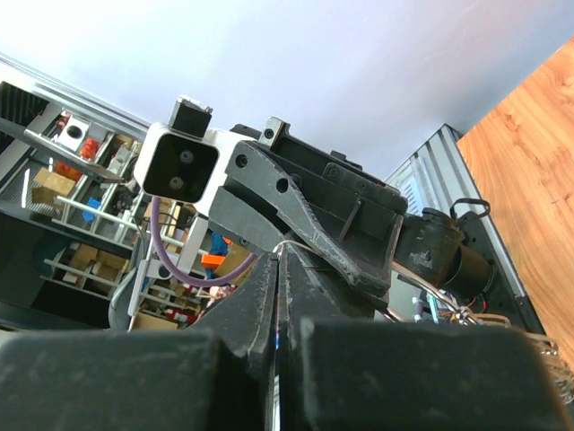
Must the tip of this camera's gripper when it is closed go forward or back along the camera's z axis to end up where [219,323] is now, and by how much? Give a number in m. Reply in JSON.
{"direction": "back", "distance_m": 0.070}

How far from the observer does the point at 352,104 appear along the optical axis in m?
0.680

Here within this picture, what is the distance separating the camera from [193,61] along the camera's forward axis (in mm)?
637

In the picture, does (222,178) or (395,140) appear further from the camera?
(395,140)

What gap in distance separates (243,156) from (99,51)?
22.14 inches

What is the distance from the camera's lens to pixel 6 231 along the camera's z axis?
13.102 feet

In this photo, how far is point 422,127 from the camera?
0.703 m

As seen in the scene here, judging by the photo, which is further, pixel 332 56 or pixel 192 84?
pixel 192 84

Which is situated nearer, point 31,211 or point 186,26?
point 186,26

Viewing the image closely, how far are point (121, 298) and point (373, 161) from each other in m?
0.517

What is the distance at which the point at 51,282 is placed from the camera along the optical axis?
400.2 cm

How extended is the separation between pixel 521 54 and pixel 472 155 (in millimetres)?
172

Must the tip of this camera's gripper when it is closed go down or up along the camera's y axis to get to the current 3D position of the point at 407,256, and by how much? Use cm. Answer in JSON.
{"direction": "down", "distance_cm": 2.8}

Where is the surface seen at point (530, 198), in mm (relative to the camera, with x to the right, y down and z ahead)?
(305, -21, 485)

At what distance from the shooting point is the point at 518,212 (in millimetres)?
491

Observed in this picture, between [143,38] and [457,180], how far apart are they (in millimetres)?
554

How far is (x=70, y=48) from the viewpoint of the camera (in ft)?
2.067

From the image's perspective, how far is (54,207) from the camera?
4.101 meters

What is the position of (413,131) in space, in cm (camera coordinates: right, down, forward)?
(23.1, -15.4, 71.0)

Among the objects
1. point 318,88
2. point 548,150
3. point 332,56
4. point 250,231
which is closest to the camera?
point 250,231

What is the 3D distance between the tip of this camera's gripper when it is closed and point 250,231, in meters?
0.064

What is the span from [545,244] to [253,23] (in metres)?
0.502

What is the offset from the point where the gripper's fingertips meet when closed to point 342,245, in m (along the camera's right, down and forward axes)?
(0.032, -0.005, 0.013)

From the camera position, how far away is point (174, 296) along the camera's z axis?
4473 mm

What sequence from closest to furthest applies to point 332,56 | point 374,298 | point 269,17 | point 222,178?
point 374,298 → point 222,178 → point 269,17 → point 332,56

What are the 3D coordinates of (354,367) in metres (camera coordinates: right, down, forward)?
(0.006, 0.013, 0.032)

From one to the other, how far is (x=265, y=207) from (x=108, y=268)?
448.2cm
